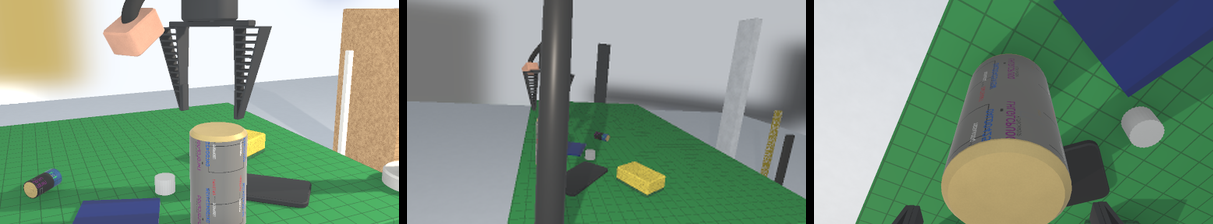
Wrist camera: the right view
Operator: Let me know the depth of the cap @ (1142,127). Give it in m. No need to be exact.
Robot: 0.24 metres
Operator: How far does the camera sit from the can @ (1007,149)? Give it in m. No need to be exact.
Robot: 0.13 metres
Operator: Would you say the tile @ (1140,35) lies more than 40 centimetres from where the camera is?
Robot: nope
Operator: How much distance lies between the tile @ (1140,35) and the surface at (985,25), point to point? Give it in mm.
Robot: 118 millimetres
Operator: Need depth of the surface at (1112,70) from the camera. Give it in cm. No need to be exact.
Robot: 24 centimetres
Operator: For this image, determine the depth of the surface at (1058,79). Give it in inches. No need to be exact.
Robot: 10 inches
